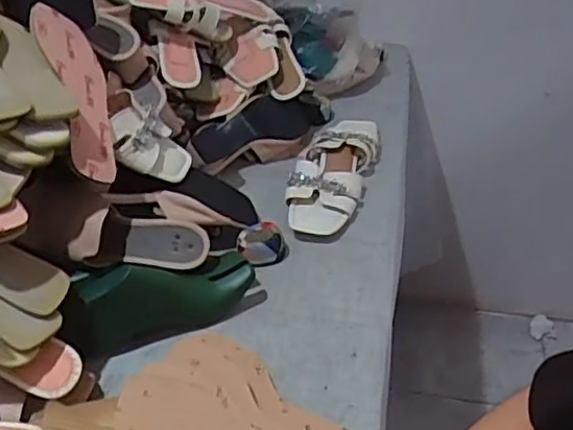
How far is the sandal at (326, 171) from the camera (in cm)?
96.6
